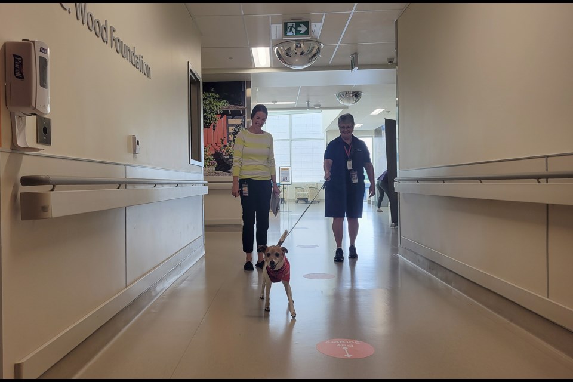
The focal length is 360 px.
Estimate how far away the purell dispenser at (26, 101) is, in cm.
125.3
